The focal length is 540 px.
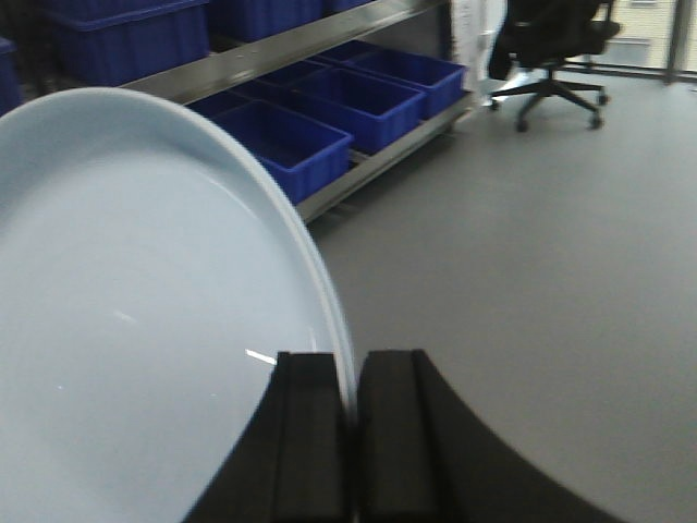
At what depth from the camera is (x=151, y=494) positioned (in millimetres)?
173

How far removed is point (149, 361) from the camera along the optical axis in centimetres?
17.7

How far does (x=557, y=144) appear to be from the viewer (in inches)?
103.94

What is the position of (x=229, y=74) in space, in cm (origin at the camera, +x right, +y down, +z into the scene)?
(-32.8, -46.1, 147.9)

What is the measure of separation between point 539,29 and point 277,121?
137.6 cm

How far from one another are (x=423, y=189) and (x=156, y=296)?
227.0 centimetres

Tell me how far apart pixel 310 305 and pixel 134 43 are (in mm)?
1301

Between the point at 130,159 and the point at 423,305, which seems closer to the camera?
the point at 130,159

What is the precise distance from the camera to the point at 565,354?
1.476 meters

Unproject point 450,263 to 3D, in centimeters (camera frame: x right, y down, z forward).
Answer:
(35.5, 7.0, 189.3)

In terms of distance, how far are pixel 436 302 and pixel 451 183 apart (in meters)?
0.854

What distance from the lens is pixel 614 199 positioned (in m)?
2.137

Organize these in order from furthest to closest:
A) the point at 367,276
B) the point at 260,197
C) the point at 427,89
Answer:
the point at 427,89
the point at 367,276
the point at 260,197

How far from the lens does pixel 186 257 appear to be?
0.577 ft

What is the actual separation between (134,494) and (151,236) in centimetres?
8.3

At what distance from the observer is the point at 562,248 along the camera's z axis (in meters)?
1.897

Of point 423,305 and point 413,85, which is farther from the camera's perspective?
point 413,85

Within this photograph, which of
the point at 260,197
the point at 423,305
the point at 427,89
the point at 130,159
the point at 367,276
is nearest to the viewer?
the point at 260,197

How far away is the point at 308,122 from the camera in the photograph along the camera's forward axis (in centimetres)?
199.5

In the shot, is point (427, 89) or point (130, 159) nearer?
point (130, 159)

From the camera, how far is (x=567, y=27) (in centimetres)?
251.5

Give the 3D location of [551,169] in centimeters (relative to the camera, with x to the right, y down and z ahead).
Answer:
(90.4, -33.0, 242.4)

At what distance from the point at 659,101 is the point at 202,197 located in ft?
10.994
